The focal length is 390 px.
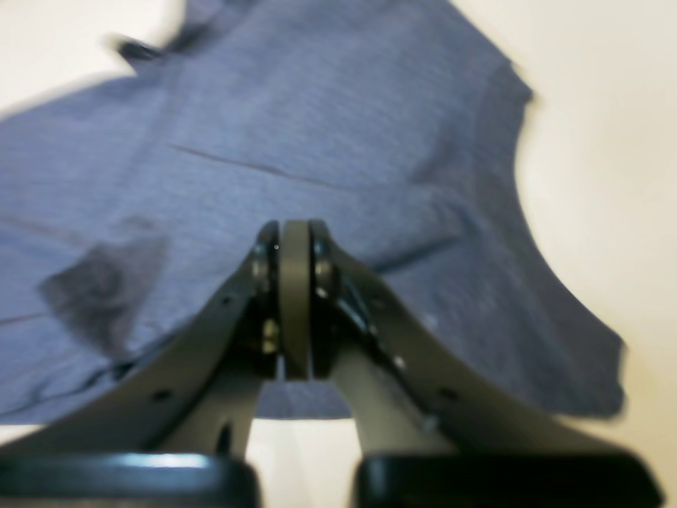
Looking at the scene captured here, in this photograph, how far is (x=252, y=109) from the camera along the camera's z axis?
284 mm

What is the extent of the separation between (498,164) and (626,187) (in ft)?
0.203

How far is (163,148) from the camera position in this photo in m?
0.305

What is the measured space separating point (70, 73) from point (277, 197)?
0.893 ft

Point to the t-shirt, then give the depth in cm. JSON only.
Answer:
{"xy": [297, 141], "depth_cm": 26.6}

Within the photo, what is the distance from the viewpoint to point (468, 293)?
0.212m

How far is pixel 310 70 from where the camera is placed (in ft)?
0.899

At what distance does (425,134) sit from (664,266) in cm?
13.8

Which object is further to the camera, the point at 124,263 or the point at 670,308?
the point at 124,263

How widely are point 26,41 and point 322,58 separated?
0.350m

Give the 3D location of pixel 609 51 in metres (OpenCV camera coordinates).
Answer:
(0.147, -0.110, 0.213)

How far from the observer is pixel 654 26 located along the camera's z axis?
0.681 feet

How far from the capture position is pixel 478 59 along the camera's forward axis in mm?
232

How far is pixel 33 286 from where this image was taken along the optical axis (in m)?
0.307

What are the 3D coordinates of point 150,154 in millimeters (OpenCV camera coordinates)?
(-153, -81, 309)

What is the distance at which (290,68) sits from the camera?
0.280m

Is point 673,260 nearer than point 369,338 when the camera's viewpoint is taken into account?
No

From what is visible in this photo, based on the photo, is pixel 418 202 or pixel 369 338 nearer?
pixel 369 338
